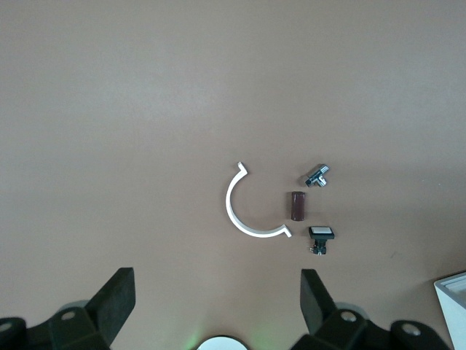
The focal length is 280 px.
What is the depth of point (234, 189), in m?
0.644
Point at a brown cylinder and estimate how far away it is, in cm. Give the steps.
Location: (298, 197)
Opposite edges: (297, 220), (298, 192)
Size in the image = sqrt((298 - 297)^2 + (220 - 192)^2) = 28 px
Physical size ≈ 6.3 cm
Depth = focal length * physical size / size in the image = 280 * 6.3 / 28 = 63.0 cm
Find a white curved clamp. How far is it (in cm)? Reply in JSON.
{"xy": [250, 231], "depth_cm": 63.9}
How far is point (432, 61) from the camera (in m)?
0.567
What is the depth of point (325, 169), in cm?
60.3
